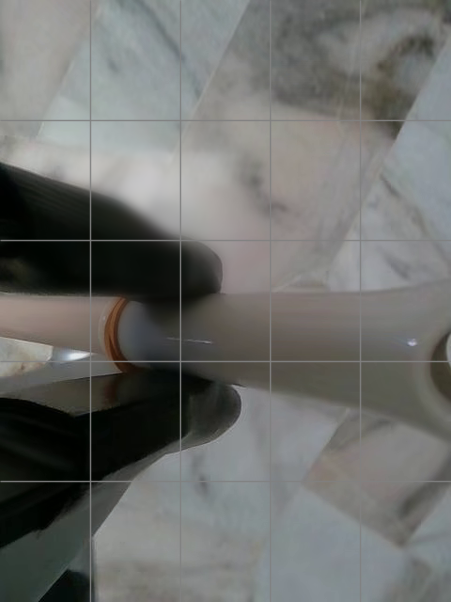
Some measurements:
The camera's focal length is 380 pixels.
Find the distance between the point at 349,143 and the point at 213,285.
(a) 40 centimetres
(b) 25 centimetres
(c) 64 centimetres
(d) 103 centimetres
(c) 64 centimetres
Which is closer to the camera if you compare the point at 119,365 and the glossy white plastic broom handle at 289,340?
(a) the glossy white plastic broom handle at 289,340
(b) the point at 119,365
(a) the glossy white plastic broom handle at 289,340
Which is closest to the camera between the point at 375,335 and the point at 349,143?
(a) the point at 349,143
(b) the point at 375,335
(b) the point at 375,335
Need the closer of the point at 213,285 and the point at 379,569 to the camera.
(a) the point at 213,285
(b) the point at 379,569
(a) the point at 213,285
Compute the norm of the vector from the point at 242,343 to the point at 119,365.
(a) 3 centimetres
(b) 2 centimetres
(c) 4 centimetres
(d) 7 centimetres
(c) 4 centimetres
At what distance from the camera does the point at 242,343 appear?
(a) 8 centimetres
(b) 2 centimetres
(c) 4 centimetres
(a) 8 centimetres
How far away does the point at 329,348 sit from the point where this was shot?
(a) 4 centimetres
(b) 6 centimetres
(b) 6 centimetres
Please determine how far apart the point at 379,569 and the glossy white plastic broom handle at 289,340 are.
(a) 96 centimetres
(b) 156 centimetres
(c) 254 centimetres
(a) 96 centimetres
